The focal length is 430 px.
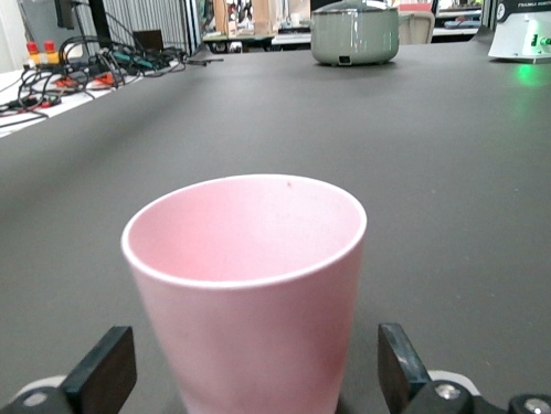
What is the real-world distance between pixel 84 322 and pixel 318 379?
143mm

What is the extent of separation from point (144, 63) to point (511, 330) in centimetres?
137.9

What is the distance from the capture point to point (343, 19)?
42.56 inches

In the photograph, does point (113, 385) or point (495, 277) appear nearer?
point (113, 385)

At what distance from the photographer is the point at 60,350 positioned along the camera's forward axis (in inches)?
8.01

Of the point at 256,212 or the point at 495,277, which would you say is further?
the point at 495,277

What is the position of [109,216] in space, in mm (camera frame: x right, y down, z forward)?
(-130, 8, 338)

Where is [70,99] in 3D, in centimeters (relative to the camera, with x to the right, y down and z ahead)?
(-45.6, -23.9, 94.9)

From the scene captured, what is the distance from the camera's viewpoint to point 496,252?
25.3 cm

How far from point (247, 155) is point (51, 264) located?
0.236 m

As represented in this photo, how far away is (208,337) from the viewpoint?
0.112 meters

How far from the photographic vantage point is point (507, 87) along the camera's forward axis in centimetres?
72.8

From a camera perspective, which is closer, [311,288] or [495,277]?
[311,288]

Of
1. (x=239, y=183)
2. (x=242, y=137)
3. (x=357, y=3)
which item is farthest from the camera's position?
(x=357, y=3)

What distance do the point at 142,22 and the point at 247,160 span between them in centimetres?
274.2

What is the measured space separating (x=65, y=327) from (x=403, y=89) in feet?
2.292

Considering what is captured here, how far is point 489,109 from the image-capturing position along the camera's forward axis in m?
0.588

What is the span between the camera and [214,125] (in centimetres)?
60.4

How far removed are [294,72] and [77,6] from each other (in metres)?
0.777

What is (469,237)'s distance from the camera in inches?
10.71

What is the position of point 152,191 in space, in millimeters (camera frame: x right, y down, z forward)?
(-109, -14, 383)

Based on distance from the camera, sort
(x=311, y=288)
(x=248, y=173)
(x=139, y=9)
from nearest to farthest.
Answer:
(x=311, y=288) < (x=248, y=173) < (x=139, y=9)

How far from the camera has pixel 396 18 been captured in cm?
111.7
